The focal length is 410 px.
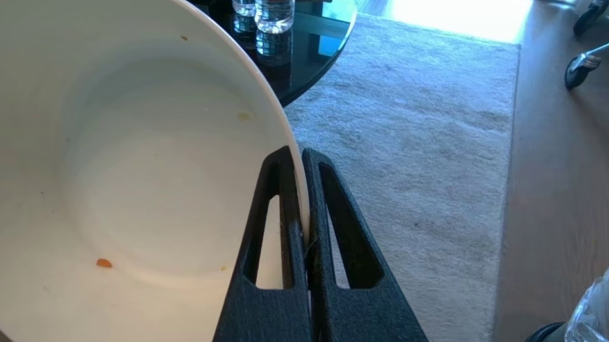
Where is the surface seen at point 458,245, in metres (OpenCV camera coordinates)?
(0.339, 0.167, 0.958)

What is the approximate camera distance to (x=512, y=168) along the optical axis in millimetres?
1134

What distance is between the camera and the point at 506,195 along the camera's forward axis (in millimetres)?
1069

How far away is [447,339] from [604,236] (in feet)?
1.64

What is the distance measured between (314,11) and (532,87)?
92.0 cm

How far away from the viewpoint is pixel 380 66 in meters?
1.39

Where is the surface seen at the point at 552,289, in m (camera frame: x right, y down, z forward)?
(0.518, 0.249, 0.914)

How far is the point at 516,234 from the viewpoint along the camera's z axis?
1.00 metres

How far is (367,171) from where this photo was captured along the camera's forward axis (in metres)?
1.09

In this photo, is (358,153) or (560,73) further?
(560,73)

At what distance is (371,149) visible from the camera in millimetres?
1142

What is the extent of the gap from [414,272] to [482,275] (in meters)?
0.15

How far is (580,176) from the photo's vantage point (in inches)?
44.84

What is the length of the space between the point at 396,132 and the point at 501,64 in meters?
0.52

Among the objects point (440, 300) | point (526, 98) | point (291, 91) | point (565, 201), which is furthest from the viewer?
point (526, 98)

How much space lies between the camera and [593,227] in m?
1.03

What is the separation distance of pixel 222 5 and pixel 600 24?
1.54 metres

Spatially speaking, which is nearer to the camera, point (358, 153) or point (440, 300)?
point (440, 300)

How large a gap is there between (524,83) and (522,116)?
16.9 cm

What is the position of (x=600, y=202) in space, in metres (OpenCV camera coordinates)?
(0.723, 0.079, 1.085)

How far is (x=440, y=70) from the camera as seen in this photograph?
1.39m

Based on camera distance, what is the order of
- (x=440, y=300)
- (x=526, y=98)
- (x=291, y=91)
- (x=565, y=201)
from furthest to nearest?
(x=526, y=98) → (x=565, y=201) → (x=440, y=300) → (x=291, y=91)

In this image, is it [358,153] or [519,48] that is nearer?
[358,153]
